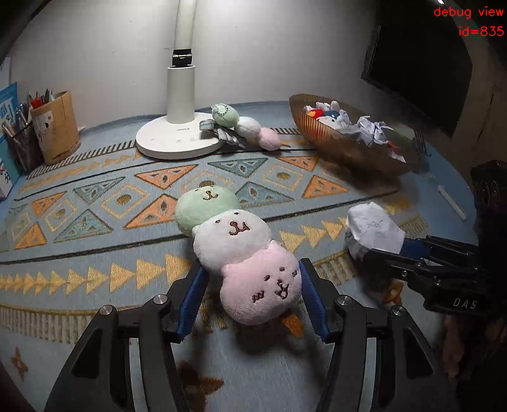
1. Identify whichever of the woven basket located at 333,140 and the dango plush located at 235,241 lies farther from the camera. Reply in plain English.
My answer is the woven basket.
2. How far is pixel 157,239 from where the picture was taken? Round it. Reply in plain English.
Somewhere near 16 cm.
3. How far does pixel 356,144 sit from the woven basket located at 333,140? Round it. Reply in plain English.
3 cm or so.
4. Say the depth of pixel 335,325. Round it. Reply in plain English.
6 cm or so.
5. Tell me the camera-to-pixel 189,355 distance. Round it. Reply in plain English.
About 10 cm from the camera.
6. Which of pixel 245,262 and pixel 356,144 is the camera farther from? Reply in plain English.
Pixel 356,144, by depth.
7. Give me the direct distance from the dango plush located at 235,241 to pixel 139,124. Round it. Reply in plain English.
35 cm or so.
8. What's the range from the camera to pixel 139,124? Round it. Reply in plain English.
It's about 31 cm away.
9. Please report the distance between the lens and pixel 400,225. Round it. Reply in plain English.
Estimated at 22 cm.
